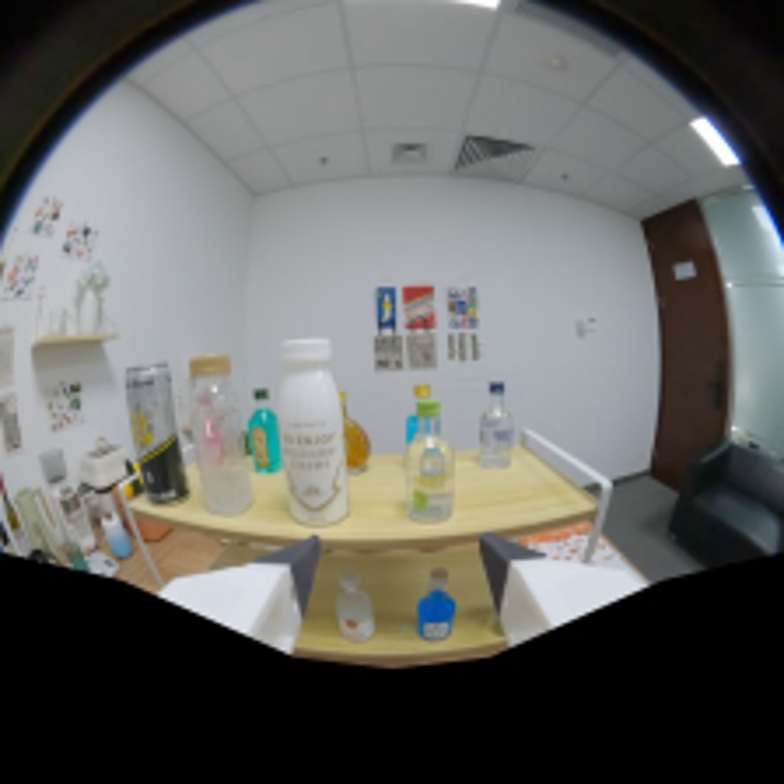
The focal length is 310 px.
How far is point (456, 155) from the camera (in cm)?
157.7
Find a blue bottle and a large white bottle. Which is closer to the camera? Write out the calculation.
Blue bottle: pixel (264, 428), depth ≈ 33.5 cm
Large white bottle: pixel (313, 414), depth ≈ 21.8 cm
Compare the depths: 21.8 < 33.5
Closer: large white bottle
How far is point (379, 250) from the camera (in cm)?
193.6
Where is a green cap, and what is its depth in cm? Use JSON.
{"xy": [428, 411], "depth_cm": 23.0}
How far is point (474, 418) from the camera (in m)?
2.074
